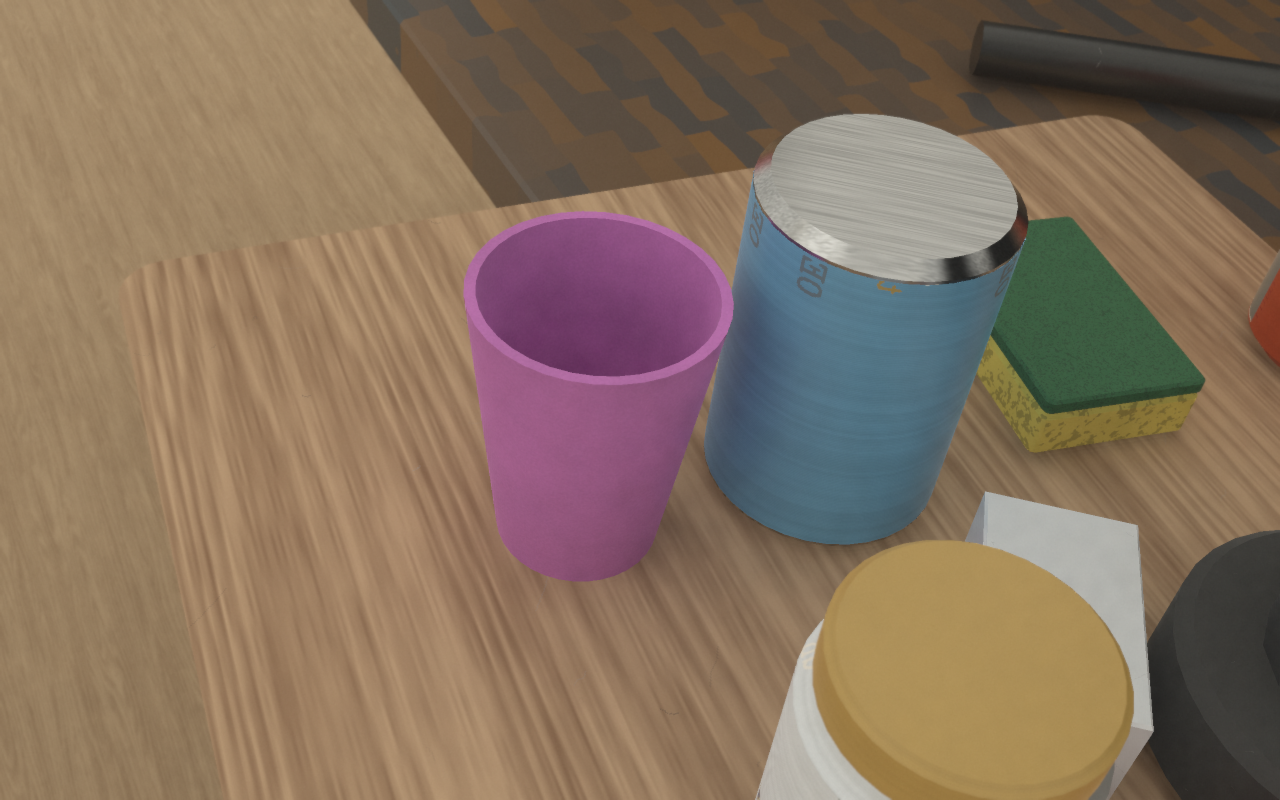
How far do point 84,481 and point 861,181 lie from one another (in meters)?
1.40

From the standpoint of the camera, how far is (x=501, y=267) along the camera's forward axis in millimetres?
363

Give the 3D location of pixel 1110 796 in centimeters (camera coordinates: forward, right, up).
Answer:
(35.0, 12.2, -10.3)

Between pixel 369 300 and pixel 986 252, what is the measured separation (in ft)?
0.73

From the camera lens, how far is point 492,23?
0.62m

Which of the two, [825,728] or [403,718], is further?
[403,718]

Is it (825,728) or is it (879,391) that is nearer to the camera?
(825,728)

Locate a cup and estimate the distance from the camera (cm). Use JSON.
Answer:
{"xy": [582, 431], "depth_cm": 33.7}

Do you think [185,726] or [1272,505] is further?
[185,726]

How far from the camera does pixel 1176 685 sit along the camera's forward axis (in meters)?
0.35

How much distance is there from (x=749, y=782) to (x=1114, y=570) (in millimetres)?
114

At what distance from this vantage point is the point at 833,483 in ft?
1.27

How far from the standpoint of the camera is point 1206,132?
611 millimetres

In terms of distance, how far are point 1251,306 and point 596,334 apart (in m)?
0.27

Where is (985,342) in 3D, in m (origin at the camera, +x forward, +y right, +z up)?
(0.372, 0.095, 0.016)

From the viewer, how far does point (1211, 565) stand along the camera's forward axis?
1.225ft

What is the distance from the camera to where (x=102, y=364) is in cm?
169.7

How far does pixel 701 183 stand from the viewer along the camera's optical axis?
0.54 m
